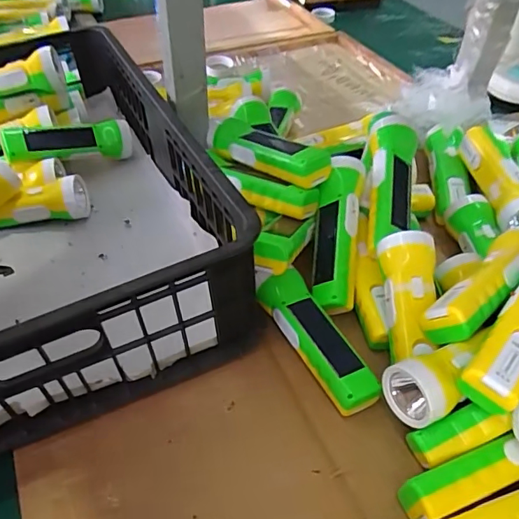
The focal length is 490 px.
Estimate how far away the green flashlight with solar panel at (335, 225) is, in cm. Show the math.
Edge pixels: (344, 155), (330, 313)
Physical size ≈ 16.9 cm
Size in pixels = √((344 - 330)² + (313 - 155)²) = 159 px
Depth = focal length × physical size / size in pixels = 490 × 16.9 / 159 = 52.1 cm
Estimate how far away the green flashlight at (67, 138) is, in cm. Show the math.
Edge pixels: (1, 143), (133, 140)
Physical size ≈ 18.4 cm
Size in pixels = √((133 - 1)² + (143 - 140)²) = 132 px
Depth = focal length × physical size / size in pixels = 490 × 18.4 / 132 = 68.3 cm
